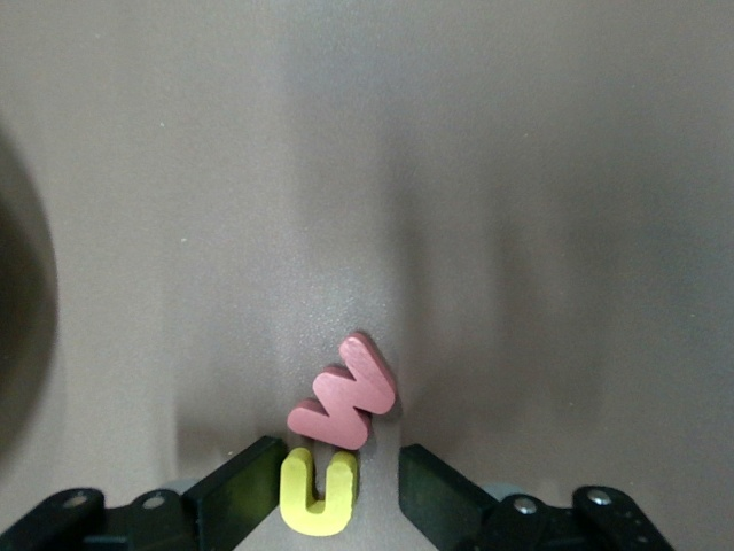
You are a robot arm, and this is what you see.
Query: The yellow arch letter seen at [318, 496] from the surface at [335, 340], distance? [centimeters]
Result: Somewhere around 5.1 centimeters.
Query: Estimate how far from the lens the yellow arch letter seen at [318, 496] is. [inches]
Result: I'd say 5.6 inches.
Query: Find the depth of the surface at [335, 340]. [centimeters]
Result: The camera is 14.2 centimeters from the surface at [335, 340].
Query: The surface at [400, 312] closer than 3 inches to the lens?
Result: no
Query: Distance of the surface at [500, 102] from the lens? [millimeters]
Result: About 136 millimeters from the camera.
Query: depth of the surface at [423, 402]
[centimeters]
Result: I'd say 14.0 centimeters.
